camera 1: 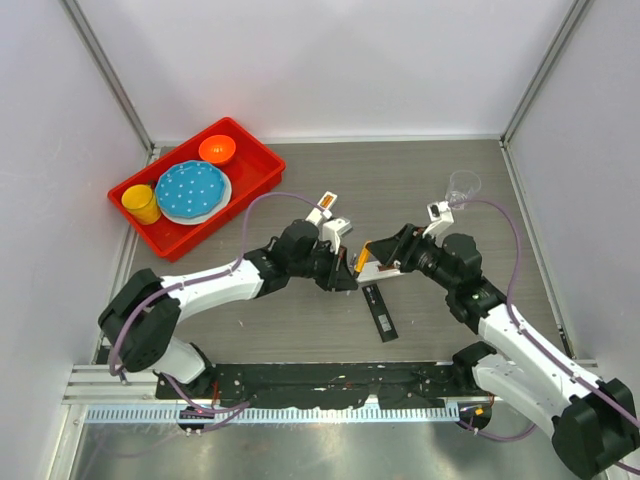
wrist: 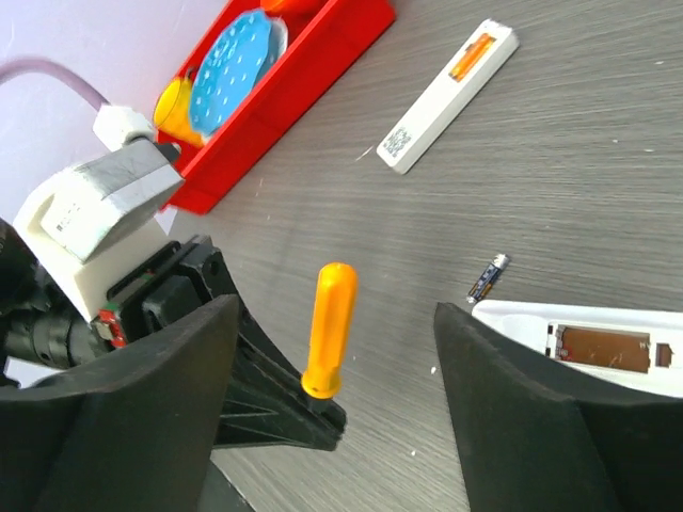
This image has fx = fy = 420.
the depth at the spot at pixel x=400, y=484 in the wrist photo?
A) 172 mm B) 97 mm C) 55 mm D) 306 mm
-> D
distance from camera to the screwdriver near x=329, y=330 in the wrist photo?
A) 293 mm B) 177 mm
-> B
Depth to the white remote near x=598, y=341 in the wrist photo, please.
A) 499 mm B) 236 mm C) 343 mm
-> B
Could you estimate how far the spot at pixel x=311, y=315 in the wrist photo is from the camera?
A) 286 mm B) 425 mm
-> B
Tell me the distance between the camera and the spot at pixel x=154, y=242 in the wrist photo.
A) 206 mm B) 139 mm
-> A
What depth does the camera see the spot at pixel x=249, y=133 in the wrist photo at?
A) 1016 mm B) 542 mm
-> B
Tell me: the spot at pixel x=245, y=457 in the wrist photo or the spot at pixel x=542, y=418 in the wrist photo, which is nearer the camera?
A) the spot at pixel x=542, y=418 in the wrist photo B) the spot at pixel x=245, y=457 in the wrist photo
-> A
